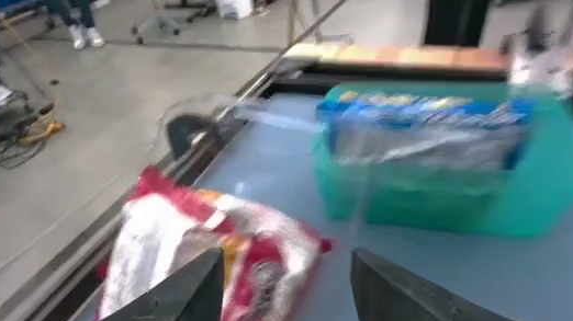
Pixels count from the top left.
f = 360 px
**What left-right shift would put the TCP in line with the teal-green bin at pixel <512, 203>?**
Right: 0.169 m

**Camera view: the red-wrapped Maruchan packet at pixel <182, 220> left or right of the gripper?**
Left

**If the hand keeps moving straight where it points, how far until the fingertips are level with the teal-green bin at pixel <512, 203>?**
~0.135 m

